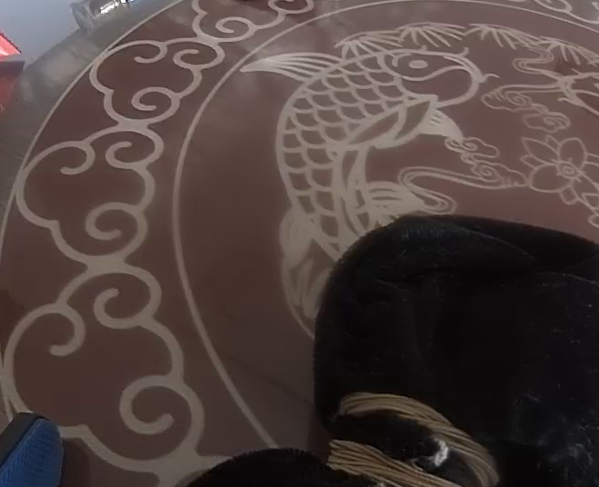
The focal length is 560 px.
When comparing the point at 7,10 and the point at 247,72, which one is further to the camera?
the point at 7,10

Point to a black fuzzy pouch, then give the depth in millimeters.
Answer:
(431, 362), 96 millimeters

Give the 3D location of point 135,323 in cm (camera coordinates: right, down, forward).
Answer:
(-4.0, 1.9, 13.3)

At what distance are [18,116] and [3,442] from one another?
0.135 metres

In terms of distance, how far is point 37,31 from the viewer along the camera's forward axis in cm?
22.1

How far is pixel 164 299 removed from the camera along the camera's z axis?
137 millimetres

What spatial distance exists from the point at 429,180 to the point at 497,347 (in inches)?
3.02

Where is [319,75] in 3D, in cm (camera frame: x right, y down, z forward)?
(0.7, -5.9, 19.3)

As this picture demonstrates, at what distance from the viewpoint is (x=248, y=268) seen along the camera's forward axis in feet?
0.469

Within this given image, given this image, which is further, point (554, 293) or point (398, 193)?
point (398, 193)

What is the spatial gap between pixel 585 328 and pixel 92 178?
0.459 feet

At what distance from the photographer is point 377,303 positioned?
104mm

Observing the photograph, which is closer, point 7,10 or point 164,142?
point 164,142

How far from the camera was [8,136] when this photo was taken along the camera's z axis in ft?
0.579

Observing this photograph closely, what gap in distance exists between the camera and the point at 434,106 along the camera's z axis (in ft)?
0.601

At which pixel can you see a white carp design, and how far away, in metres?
[467,144], 0.172 metres

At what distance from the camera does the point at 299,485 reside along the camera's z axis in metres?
0.081

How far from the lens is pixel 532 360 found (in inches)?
3.60

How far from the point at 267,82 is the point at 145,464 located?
133 mm
